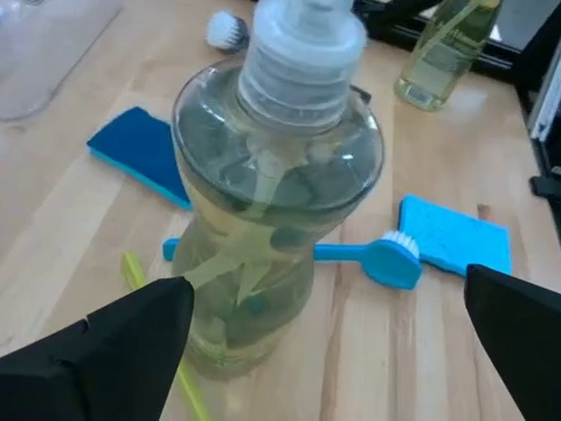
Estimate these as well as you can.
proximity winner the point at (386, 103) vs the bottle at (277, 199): the bottle at (277, 199)
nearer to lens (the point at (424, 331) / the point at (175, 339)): the point at (175, 339)
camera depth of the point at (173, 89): 0.388m
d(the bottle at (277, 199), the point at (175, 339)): 0.044m
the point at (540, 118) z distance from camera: 0.472m
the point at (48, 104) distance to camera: 0.345m
